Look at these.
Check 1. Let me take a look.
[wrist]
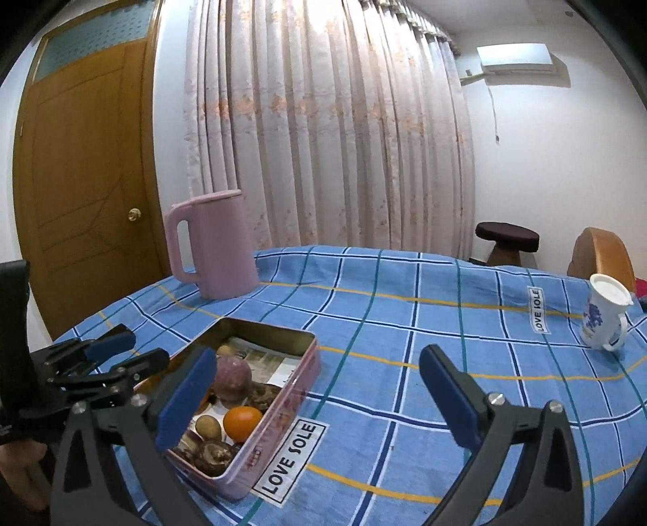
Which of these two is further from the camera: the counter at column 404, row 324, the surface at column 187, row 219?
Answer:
The surface at column 187, row 219.
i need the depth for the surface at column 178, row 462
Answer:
Approx. 13.5 centimeters.
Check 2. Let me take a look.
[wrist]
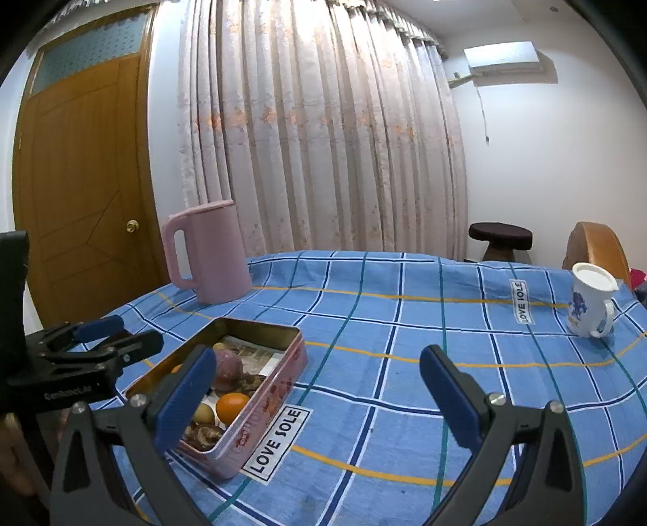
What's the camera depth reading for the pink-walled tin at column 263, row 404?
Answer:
Approx. 21.3 centimeters.
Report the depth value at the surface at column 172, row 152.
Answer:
Approx. 86.8 centimeters.
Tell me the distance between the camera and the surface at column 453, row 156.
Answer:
Approx. 191.2 centimeters.
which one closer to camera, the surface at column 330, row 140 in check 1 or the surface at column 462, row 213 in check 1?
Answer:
The surface at column 330, row 140 in check 1.
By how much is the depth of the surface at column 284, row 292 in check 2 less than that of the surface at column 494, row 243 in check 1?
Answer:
148.1 centimeters.
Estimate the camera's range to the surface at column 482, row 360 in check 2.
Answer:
Approx. 24.9 centimeters.
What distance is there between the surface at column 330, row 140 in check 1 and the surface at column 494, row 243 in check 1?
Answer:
Approx. 194.1 centimeters.
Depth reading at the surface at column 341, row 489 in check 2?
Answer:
Approx. 14.3 centimeters.
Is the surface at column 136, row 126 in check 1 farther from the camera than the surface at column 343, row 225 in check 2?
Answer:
Nope.
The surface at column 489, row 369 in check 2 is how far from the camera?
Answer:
Approx. 23.2 centimeters.
